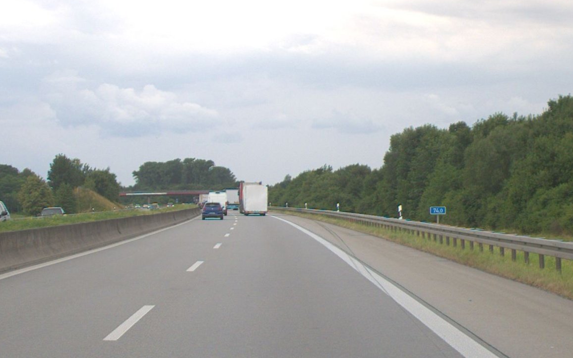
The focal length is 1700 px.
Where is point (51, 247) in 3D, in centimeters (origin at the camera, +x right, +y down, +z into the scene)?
(-587, 169, 4244)

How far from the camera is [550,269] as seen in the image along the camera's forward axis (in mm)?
33001

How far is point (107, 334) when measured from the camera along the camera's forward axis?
1926cm

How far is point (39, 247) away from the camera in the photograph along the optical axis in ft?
133

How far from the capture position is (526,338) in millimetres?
18570

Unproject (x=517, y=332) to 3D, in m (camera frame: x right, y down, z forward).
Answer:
(2.65, 1.75, 19.48)

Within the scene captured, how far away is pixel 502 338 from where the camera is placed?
18.8m

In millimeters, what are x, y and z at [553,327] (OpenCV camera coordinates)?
(3206, 1766, 20378)

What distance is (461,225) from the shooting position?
52539 mm

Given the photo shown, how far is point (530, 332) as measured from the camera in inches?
769

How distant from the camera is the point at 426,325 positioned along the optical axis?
20.5 meters

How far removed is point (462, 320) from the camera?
21467 mm

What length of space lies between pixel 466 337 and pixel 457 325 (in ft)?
5.87
